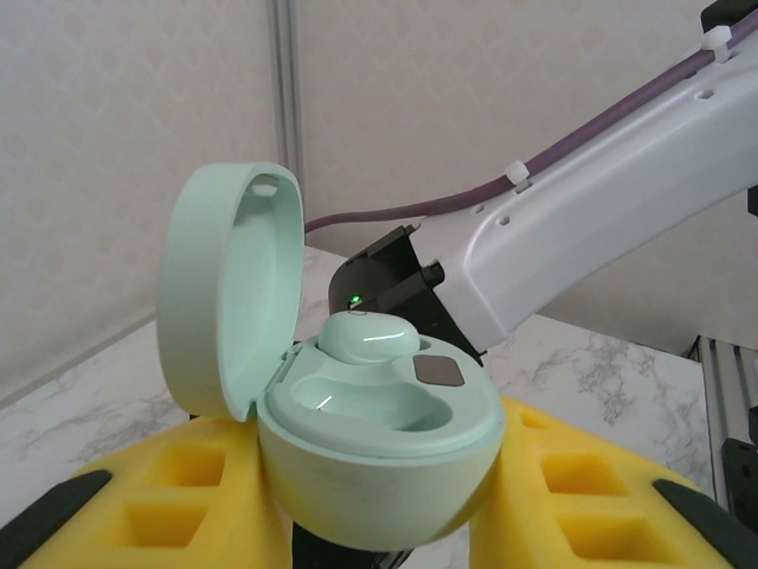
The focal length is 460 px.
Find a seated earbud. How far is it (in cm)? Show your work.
Pixel: (370, 338)
Opposite edges: (320, 334), (419, 344)
Size in the image = sqrt((419 - 320)^2 + (344 - 334)^2) = 100 px
Actual size ≈ 2.1 cm
Depth = focal length * actual size / size in the image = 460 * 2.1 / 100 = 9.7 cm
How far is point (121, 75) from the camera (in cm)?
56.0
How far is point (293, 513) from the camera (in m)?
0.074
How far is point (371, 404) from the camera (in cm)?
8.2
